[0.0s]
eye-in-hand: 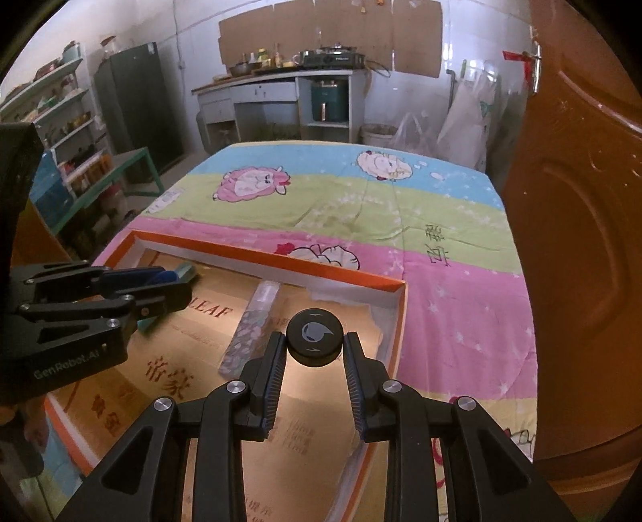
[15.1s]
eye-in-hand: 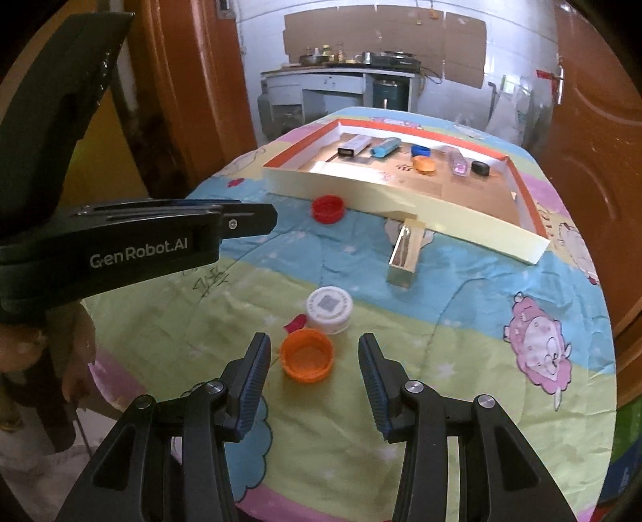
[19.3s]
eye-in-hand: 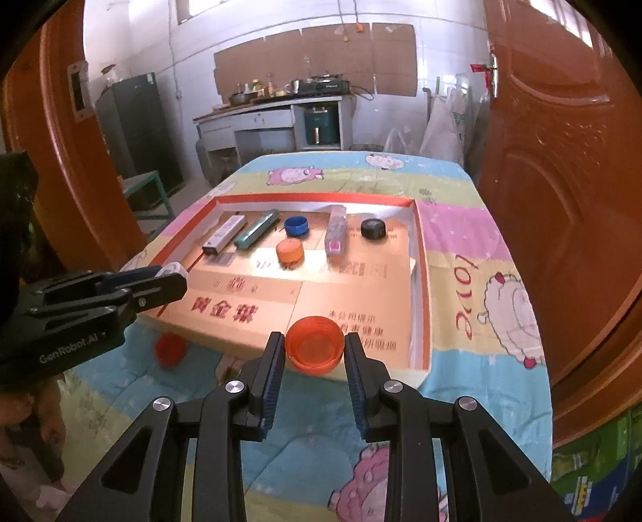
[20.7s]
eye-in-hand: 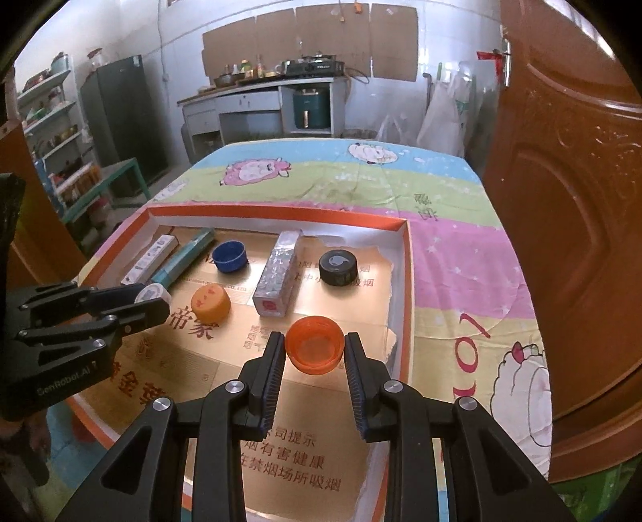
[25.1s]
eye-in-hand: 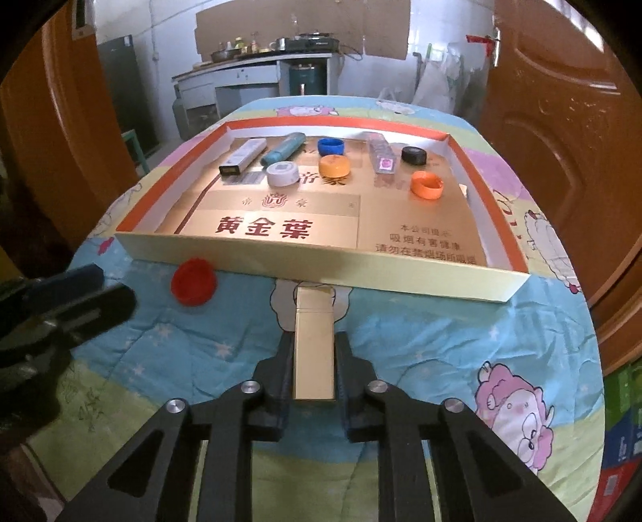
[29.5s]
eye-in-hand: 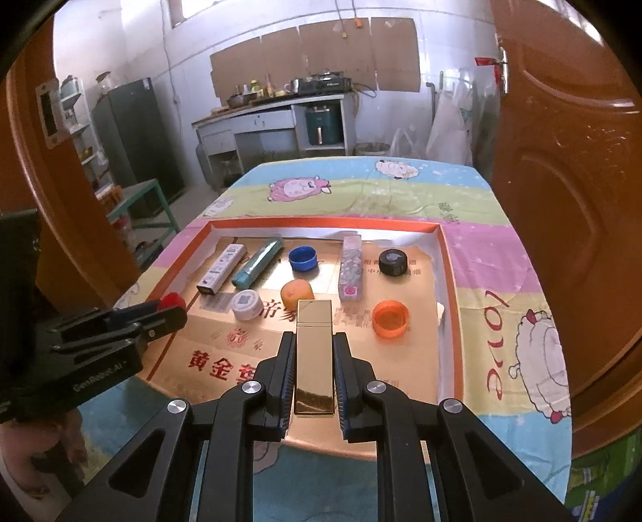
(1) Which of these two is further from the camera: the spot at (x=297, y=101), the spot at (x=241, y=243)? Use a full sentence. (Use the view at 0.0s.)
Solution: Comparing the spot at (x=297, y=101) with the spot at (x=241, y=243), the object at greater depth is the spot at (x=297, y=101).
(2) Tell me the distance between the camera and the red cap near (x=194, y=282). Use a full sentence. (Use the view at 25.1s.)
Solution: The image puts the red cap near (x=194, y=282) at a depth of 14.6cm.
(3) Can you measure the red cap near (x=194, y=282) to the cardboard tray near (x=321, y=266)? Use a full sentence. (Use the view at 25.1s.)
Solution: A string stretched from the red cap near (x=194, y=282) to the cardboard tray near (x=321, y=266) would measure 8.2cm.
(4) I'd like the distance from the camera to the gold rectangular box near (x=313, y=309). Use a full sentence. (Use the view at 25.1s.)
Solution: Measured from the camera, the gold rectangular box near (x=313, y=309) is 12.0cm away.
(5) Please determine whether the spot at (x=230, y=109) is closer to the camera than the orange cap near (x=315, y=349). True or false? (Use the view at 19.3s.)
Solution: False.
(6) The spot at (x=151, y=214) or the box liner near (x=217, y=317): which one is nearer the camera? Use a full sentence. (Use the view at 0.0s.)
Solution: The nearer to the camera, of the spot at (x=151, y=214) and the box liner near (x=217, y=317), is the box liner near (x=217, y=317).
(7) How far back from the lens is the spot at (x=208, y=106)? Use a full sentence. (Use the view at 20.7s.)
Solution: The estimated depth of the spot at (x=208, y=106) from the camera is 133.7cm.
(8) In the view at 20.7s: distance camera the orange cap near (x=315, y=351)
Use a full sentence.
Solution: Seen from the camera, the orange cap near (x=315, y=351) lies at a depth of 11.6cm.
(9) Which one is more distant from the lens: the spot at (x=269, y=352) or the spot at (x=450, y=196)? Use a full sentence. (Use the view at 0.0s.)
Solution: Comparing how far the spot at (x=269, y=352) and the spot at (x=450, y=196) are from the camera, the farther is the spot at (x=450, y=196).
